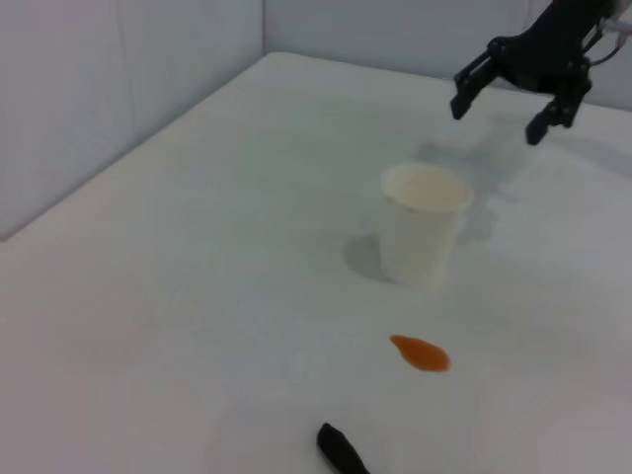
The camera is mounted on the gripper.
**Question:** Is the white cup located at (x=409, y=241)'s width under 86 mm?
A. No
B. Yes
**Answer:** B.

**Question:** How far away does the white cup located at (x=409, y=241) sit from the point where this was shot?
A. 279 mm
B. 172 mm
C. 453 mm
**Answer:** C.

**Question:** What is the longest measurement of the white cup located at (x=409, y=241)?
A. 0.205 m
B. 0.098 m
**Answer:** B.

